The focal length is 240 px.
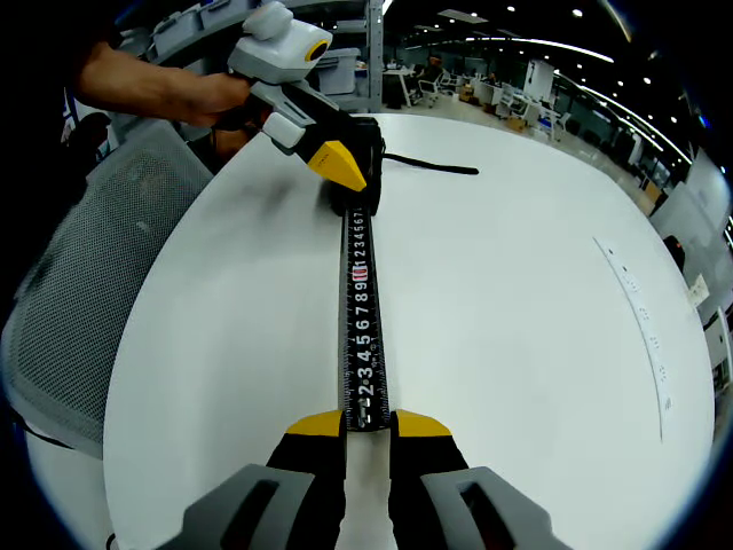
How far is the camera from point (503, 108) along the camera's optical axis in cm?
294.0

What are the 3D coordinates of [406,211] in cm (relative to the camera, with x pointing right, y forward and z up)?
(3.6, 23.1, 8.2)

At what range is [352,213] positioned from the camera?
0.204 m

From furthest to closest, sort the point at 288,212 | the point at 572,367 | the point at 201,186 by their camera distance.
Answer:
the point at 201,186
the point at 288,212
the point at 572,367

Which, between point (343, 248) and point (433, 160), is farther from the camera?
point (433, 160)

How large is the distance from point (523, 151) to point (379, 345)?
54.8 centimetres

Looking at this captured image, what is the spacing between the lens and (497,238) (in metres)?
0.213

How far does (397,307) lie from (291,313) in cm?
7.5

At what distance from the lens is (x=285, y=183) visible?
270mm

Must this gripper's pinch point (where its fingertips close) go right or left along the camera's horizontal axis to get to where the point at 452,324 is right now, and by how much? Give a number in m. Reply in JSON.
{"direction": "right", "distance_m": 0.053}

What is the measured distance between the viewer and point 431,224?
0.725 feet

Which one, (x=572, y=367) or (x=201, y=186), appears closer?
(x=572, y=367)

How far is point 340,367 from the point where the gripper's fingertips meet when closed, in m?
0.031

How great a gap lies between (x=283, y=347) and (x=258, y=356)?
1.9 cm

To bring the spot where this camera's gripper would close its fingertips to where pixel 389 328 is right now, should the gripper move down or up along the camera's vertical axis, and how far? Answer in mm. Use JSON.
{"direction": "up", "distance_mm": 38}

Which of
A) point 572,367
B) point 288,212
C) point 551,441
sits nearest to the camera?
point 551,441

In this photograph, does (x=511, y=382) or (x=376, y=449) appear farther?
(x=511, y=382)

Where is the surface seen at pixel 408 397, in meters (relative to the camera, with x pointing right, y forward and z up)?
(0.022, 0.134, -0.062)

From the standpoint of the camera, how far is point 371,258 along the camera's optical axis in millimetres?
173

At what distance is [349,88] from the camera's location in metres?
0.852

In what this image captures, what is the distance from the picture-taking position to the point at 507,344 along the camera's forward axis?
15.2 cm

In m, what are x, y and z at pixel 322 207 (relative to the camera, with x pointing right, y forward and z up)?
(-0.049, 0.235, 0.087)

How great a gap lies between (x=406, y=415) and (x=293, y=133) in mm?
206

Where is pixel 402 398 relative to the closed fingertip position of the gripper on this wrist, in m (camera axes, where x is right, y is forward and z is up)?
(0.015, 0.008, -0.001)

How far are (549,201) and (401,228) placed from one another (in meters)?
0.259

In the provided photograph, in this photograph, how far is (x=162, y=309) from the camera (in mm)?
163

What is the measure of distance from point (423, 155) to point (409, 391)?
32.8 centimetres
